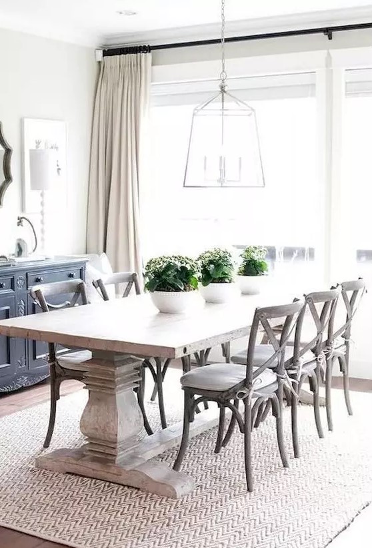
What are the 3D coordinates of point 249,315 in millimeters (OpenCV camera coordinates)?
(330, 215, 4098)

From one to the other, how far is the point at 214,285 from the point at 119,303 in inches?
21.5

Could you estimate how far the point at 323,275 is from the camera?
5.96m

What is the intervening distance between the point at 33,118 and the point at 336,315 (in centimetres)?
275

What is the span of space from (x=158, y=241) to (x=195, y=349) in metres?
3.37

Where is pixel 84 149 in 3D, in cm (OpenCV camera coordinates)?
(-85, -105, 663)

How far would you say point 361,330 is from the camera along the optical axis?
589 centimetres

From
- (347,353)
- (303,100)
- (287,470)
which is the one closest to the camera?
(287,470)

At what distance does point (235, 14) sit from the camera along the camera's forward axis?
5.77m

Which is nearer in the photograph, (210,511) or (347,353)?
(210,511)

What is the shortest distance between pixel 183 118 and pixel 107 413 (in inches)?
135

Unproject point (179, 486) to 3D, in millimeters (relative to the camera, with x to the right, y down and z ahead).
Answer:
(-29, 968, 3594)

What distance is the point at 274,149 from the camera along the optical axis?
6172 mm

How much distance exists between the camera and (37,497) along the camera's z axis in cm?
359

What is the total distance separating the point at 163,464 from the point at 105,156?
348 centimetres

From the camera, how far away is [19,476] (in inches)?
152

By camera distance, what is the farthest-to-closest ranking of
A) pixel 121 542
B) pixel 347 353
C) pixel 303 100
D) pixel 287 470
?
pixel 303 100 > pixel 347 353 > pixel 287 470 > pixel 121 542

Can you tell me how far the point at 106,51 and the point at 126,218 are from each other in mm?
1422

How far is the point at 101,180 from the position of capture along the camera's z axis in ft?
21.8

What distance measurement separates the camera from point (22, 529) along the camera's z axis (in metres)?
3.27

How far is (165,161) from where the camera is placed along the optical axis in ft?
22.0

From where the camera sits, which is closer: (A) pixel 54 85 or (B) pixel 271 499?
(B) pixel 271 499

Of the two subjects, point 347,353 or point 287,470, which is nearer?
point 287,470
